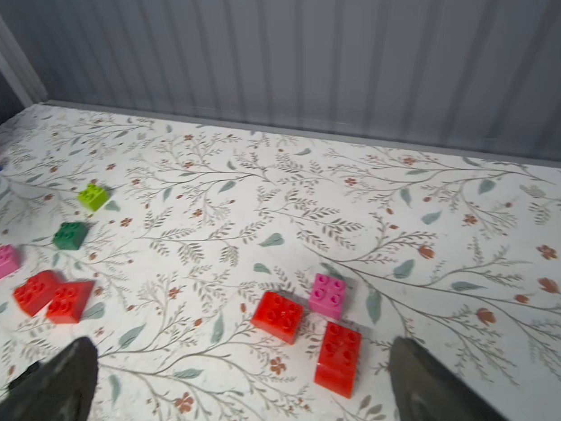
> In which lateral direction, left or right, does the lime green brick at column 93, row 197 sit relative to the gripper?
left
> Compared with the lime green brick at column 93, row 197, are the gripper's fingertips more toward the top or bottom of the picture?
bottom
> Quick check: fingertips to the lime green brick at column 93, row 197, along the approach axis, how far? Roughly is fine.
~345 mm
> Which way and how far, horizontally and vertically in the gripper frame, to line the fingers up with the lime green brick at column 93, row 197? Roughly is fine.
239 mm to the left; 138 mm down
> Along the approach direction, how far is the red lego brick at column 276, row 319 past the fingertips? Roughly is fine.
~149 mm
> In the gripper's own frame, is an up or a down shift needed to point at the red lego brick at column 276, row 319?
down
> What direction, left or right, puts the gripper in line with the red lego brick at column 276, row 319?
right
